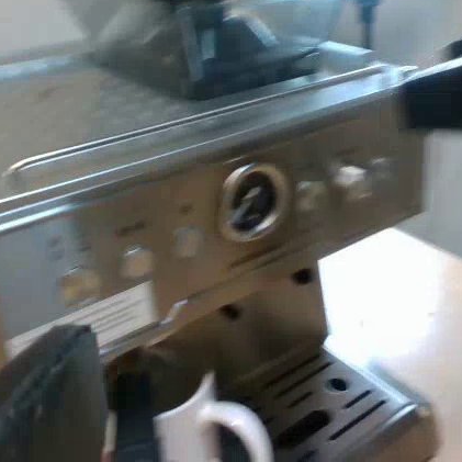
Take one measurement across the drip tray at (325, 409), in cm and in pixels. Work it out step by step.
True span ≈ 14.5 cm
Edges: (247, 404), (428, 404)
Span in pixels = 428 − 247 = 181 px
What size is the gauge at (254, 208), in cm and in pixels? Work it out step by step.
True span ≈ 4.2 cm
Edges: (252, 239), (258, 165)
Span in pixels = √((258 − 252)² + (239 − 165)²) = 74 px
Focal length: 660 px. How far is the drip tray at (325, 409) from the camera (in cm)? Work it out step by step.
Depth = focal length × true span ÷ span in pixels = 660 × 14.5 ÷ 181 = 52.9 cm
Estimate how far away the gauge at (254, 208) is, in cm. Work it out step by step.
Depth = focal length × true span ÷ span in pixels = 660 × 4.2 ÷ 74 = 37.5 cm
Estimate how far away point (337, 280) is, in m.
0.804
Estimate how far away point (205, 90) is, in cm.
39.5
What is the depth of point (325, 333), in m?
0.617
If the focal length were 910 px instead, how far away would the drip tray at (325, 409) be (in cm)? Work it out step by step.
Depth = focal length × true span ÷ span in pixels = 910 × 14.5 ÷ 181 = 72.9 cm
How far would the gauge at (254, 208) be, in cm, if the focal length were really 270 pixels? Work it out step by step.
Depth = focal length × true span ÷ span in pixels = 270 × 4.2 ÷ 74 = 15.3 cm
